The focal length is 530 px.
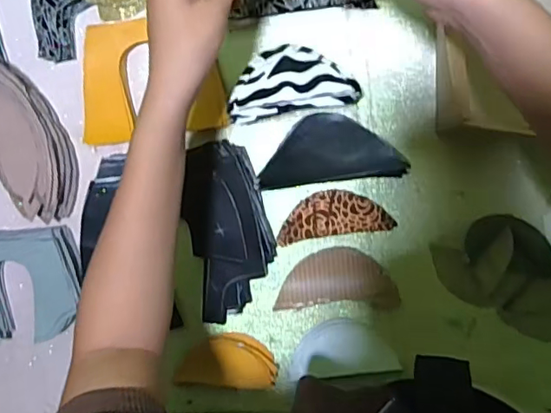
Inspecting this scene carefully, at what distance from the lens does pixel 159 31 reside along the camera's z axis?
0.36 meters

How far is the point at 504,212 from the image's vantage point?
542mm

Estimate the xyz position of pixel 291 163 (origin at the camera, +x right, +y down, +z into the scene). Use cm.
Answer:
(1.7, -4.3, 53.4)

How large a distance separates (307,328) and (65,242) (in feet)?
0.94

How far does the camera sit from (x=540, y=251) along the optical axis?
539 millimetres

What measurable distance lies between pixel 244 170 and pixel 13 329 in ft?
1.13

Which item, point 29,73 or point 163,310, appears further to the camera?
point 29,73

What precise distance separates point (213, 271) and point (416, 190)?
0.23m

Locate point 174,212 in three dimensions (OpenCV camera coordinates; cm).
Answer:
(-7.5, 0.4, 39.2)

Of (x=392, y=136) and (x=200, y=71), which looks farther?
(x=392, y=136)

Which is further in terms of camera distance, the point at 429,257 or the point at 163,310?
the point at 429,257

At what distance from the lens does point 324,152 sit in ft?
1.74

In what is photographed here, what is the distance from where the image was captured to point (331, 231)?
548mm

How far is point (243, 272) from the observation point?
1.839 feet

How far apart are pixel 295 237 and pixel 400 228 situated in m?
0.11

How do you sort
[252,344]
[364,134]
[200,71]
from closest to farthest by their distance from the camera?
1. [200,71]
2. [364,134]
3. [252,344]

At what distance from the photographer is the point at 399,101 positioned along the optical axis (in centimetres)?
55.1

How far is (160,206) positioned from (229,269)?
19.5cm

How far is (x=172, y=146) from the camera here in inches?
14.89

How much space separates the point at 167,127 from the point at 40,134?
0.24m

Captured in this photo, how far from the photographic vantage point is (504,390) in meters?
0.55

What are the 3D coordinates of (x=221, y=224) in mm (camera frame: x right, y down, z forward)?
(-57, 19, 553)

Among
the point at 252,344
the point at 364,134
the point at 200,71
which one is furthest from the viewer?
the point at 252,344
